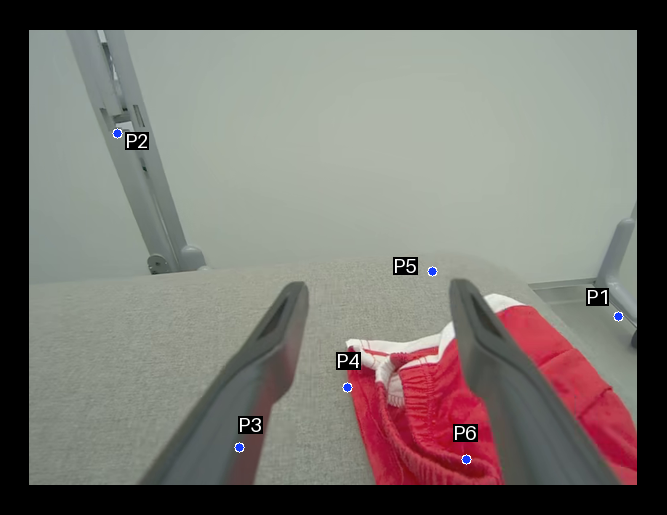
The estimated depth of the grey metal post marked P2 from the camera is 24.0 inches.
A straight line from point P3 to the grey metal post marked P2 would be 26.7 inches long.
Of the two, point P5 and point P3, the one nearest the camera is point P3.
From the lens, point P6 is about 6.2 inches away.
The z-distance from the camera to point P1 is 32.5 inches.
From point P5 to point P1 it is 30.0 inches.
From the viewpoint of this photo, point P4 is 9.7 inches away.
